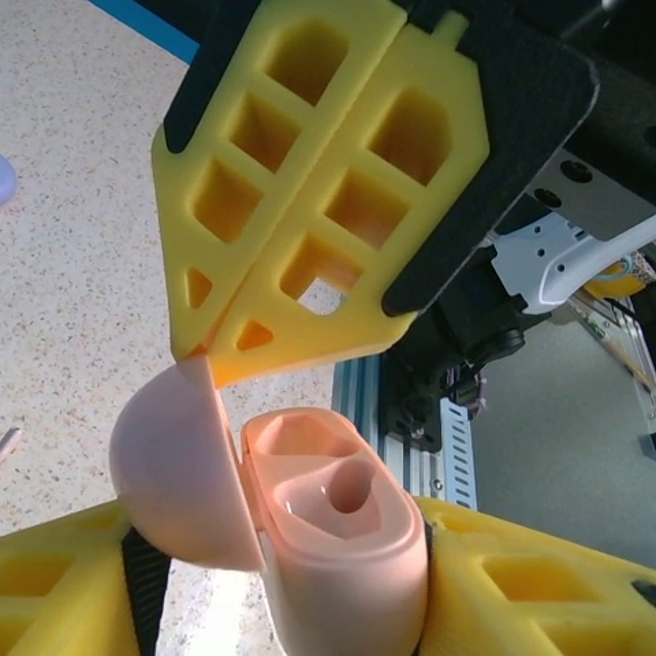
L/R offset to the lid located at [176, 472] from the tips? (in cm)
1.3 cm to the left
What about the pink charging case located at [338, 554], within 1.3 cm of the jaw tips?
no
